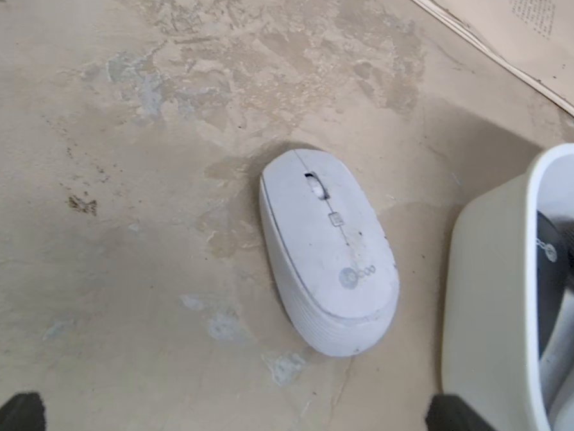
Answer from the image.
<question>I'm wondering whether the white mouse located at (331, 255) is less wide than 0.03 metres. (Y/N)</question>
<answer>N</answer>
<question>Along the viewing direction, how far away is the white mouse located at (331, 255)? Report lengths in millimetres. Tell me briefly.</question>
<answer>The white mouse located at (331, 255) sits 199 millimetres from the camera.</answer>
